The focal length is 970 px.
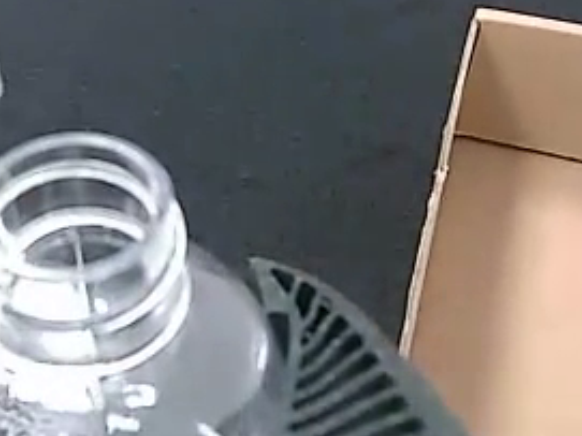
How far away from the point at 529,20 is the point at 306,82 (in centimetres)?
7.9

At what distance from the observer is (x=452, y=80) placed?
1.131 ft

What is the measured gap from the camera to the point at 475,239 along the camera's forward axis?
0.989 ft

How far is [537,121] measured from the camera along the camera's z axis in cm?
31.6

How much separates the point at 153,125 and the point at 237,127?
28 millimetres

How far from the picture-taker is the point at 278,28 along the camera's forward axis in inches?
14.03

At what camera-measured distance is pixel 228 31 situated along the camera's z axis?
0.35 metres

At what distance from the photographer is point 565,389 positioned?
0.27 metres

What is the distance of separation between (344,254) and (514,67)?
0.248 feet

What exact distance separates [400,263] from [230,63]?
0.316 ft

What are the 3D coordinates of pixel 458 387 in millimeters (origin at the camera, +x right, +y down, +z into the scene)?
(42, 44, 272)

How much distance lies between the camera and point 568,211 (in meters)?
0.31

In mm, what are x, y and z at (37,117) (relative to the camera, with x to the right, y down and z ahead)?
(-85, -34, 320)

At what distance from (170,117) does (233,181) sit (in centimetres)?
3.4

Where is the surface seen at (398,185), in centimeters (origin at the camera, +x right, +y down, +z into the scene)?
(3.3, -1.0, 31.6)

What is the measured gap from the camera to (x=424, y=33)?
358 mm

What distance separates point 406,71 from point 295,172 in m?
0.06

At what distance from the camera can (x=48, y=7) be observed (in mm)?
353
